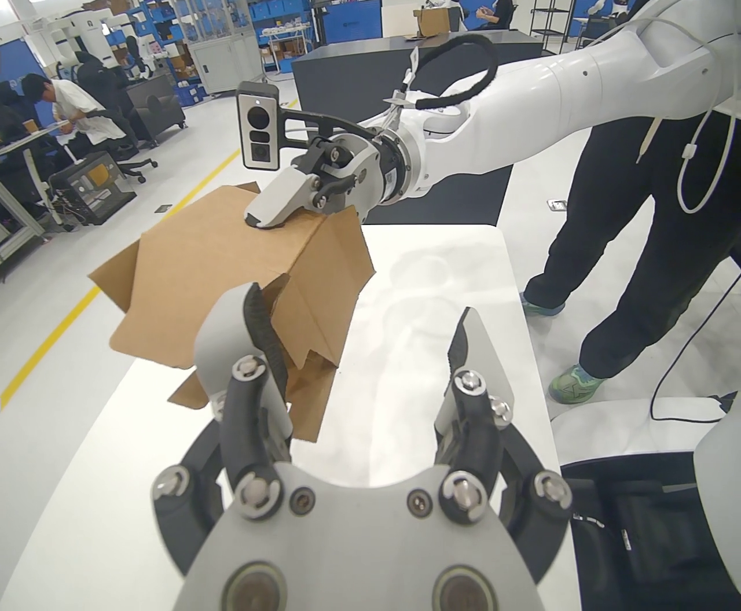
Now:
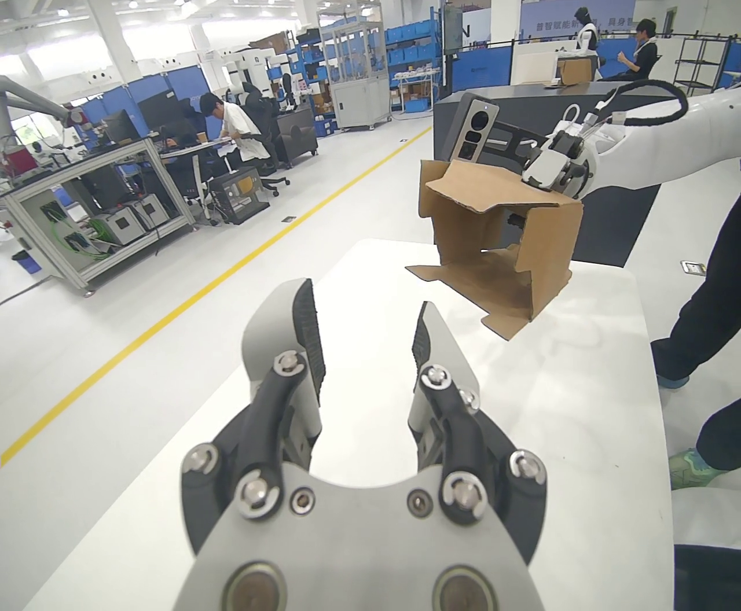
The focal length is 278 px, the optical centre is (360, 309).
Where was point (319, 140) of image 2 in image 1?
[186, 110]
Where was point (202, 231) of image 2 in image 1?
[57, 240]
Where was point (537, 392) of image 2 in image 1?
[422, 373]
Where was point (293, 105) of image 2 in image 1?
[145, 72]
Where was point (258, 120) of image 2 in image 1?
[100, 95]
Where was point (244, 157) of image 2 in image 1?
[94, 140]
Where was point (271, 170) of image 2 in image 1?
[130, 152]
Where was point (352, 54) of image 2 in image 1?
[209, 9]
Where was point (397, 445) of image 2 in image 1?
hidden
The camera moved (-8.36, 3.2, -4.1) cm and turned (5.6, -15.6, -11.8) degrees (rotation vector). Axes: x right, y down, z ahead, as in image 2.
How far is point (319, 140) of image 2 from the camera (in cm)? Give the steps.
Match in image 1: (186, 110)
Lens distortion: too large to triangulate
Depth by eye ≈ 525.9 cm
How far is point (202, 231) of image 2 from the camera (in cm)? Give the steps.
Match in image 1: (57, 240)
Lens distortion: too large to triangulate
Depth by eye ≈ 281.1 cm
